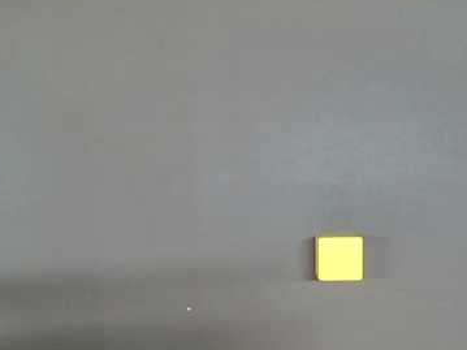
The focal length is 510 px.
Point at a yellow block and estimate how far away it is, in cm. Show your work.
Position in the image: (338, 256)
Opposite edges: (315, 258), (362, 258)
Span in the image = 362 − 315 = 47 px
Actual span ≈ 5.2 cm
Depth = focal length × actual span ÷ span in the image = 510 × 5.2 ÷ 47 = 56.4 cm
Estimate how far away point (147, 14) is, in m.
0.592
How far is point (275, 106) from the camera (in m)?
0.598
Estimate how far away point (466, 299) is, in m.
0.611
